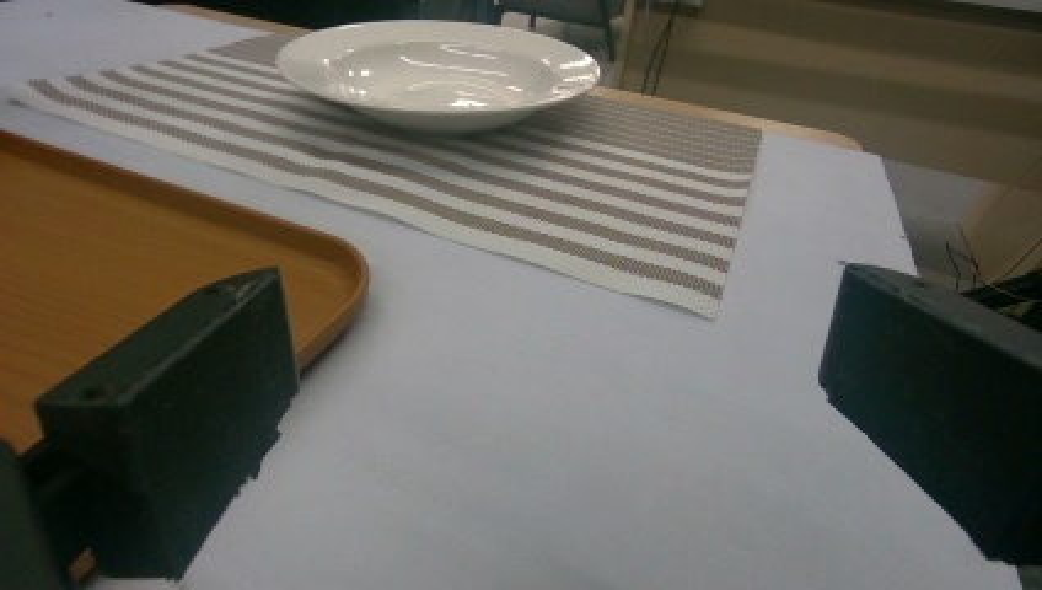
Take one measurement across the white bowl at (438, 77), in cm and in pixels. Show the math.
Real span ≈ 19.8 cm
Edge pixels: (283, 76), (598, 76)
Span in the image = 598 − 283 = 315 px
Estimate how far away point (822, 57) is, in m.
1.328
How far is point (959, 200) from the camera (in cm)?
192.2
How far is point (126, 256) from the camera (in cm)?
21.4
